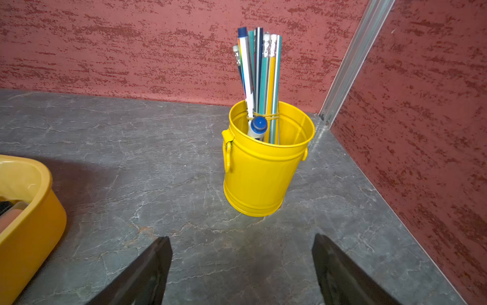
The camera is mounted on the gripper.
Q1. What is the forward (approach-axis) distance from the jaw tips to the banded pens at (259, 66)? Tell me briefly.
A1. 5.2 in.

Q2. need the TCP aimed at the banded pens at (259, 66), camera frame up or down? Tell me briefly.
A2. Up, in the image.

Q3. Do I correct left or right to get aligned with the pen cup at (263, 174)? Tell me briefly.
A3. Hmm, right.

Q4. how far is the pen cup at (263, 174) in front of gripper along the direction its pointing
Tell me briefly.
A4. Close to 3.4 in.

